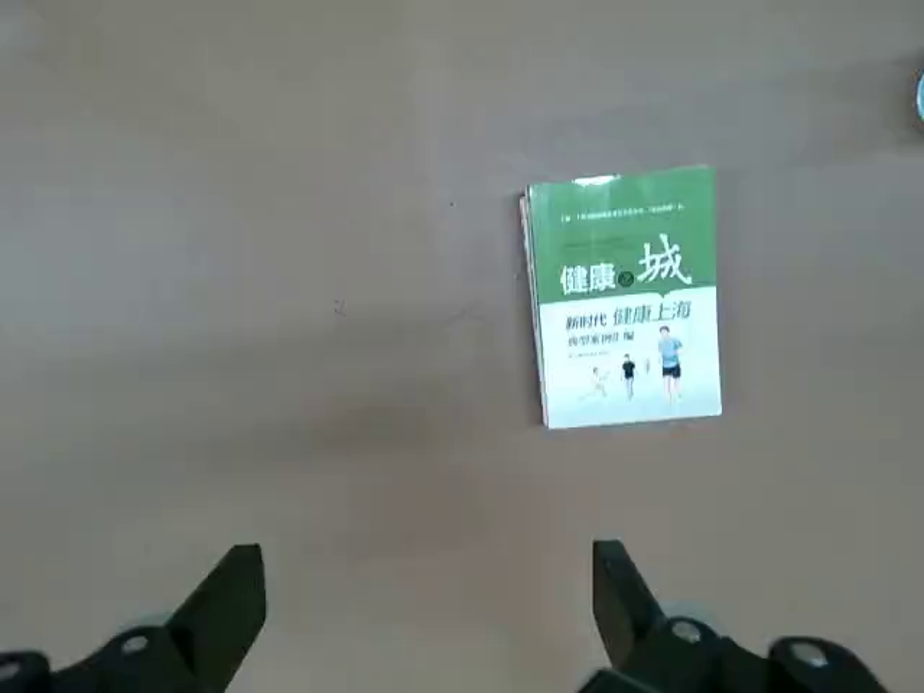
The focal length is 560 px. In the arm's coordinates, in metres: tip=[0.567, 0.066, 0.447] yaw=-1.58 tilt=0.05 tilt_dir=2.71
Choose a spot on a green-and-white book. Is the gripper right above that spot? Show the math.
Green-and-white book: at (624, 296)
Spot straight below the gripper: (465, 335)
Offset right in the picture ≈ 0.154 m
Offset up in the picture ≈ 0.042 m
Picture right, in the arm's axes = (cos(yaw), sin(yaw)) = (cos(-1.58), sin(-1.58)) = (-0.009, -1.000)
Picture up, in the arm's axes = (-sin(yaw), cos(yaw)) = (1.000, -0.009)
Move = offset right · picture right + offset up · picture up = 0.154 · (-0.009, -1.000) + 0.042 · (1.000, -0.009) = (0.041, -0.154) m
New position = tip + move = (0.567, 0.066) + (0.041, -0.154) = (0.608, -0.088) m
Length of the move = √(0.041² + (-0.154)²) = 0.159 m
Lined up (within 0.02 m)? 0.159 ≥ 0.02, so no
